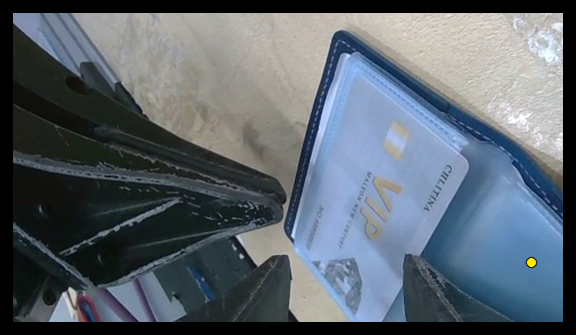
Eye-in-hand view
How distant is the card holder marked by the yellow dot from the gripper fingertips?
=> 6.0 cm
